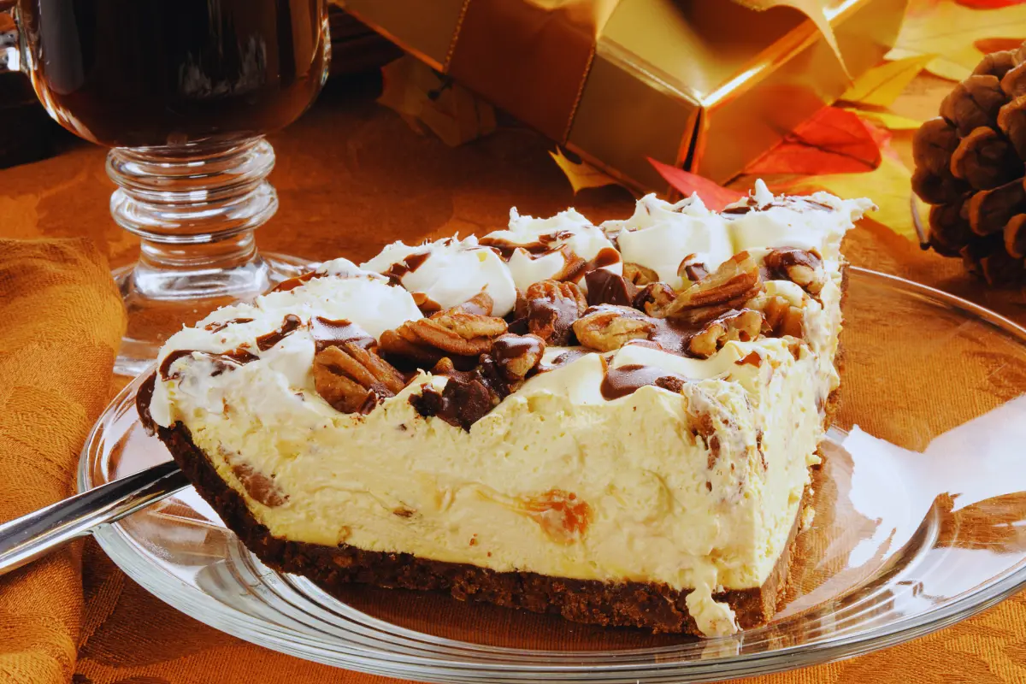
Depth to the mug stem at (191, 236), please.

46.9 centimetres

The slice of cheesecake at (533, 409) is how far from the camera?

33.1 centimetres

What is the depth value of the spot at (600, 119)?

49.2 centimetres

